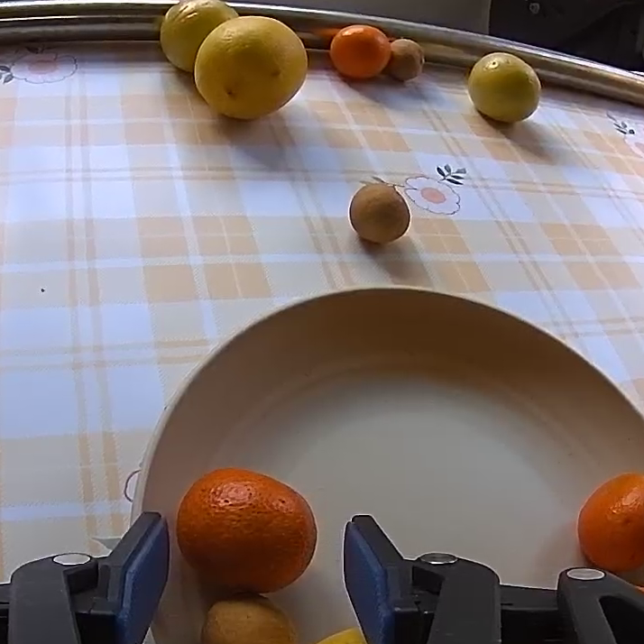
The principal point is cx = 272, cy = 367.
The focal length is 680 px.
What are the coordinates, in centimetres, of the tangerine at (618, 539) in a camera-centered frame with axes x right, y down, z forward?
(12.0, 5.6, 19.3)
